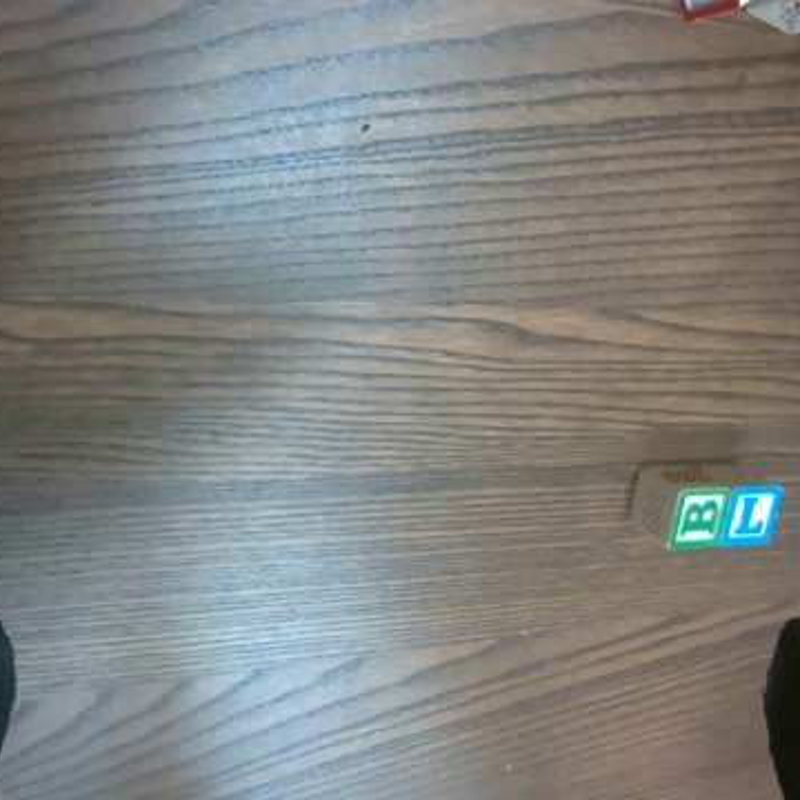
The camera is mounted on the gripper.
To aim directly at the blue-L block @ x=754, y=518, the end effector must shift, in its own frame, down.
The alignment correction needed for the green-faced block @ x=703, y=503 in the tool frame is 148 millimetres to the right and 112 millimetres down.
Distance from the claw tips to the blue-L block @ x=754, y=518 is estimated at 299 millimetres.
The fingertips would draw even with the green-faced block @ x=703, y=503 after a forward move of 202 millimetres.
